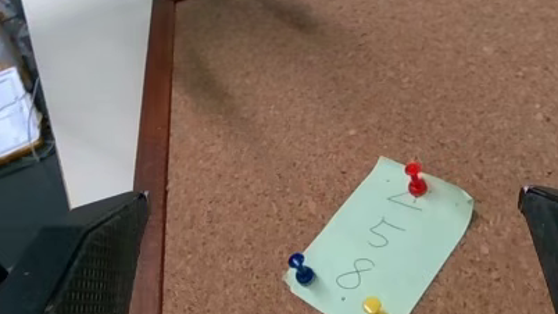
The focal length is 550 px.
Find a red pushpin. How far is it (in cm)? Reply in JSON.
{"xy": [414, 170], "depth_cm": 23.0}
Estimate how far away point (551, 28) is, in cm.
28.0
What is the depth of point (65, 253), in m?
0.072
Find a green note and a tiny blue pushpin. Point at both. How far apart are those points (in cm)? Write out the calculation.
Green note: at (382, 248), depth ~ 22.0 cm
Tiny blue pushpin: at (306, 274), depth ~ 21.7 cm
Offset across the image ~ 3.2 cm
Depth offset = 22.0 - 21.7 = 0.3 cm
Distance = sqrt(offset across the image**2 + depth offset**2) = sqrt(3.2**2 + 0.3**2) = 3.2 cm
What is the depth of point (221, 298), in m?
0.223
